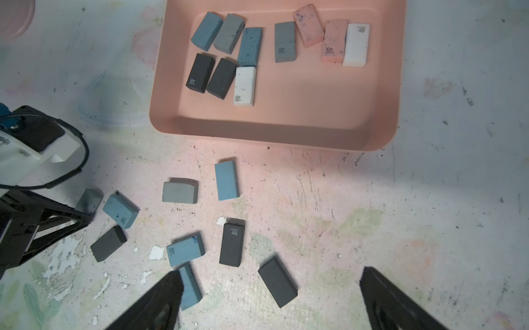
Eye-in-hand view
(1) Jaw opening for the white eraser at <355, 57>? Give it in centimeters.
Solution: 2.5 centimeters or so.
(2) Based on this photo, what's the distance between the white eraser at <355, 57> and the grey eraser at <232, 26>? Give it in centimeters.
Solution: My estimate is 16.5 centimeters.
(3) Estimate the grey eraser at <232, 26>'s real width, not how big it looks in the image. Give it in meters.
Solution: That'd be about 0.028 meters.
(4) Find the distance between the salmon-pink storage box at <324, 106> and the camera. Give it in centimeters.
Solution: Around 23.0 centimeters.
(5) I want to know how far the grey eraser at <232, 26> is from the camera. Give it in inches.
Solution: 9.9 inches from the camera.
